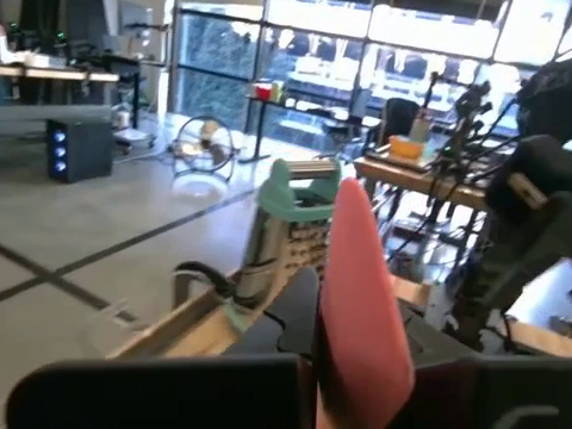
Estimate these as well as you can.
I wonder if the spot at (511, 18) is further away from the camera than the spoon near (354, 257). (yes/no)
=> Yes
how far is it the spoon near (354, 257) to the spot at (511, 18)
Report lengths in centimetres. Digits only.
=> 444
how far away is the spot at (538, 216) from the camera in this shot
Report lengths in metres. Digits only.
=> 0.23
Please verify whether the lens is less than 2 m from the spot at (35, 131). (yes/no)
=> No
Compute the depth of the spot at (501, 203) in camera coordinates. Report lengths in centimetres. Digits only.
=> 27
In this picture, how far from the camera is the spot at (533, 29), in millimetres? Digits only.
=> 3482
